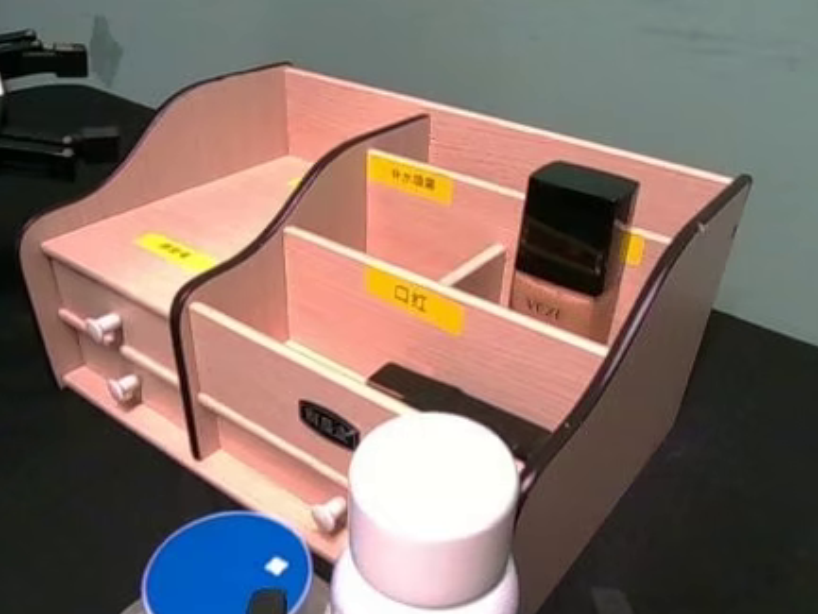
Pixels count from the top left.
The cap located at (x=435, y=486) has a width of 3 cm.
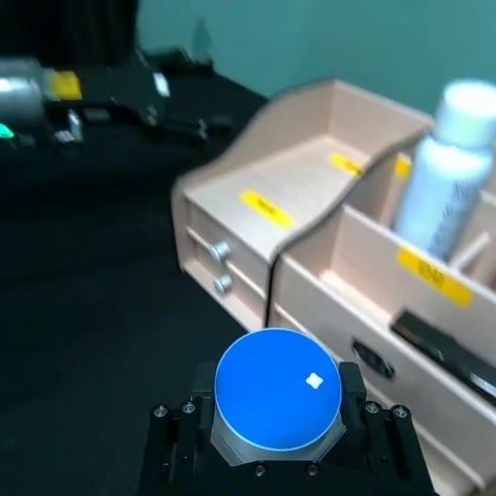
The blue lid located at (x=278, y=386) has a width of 5 cm.
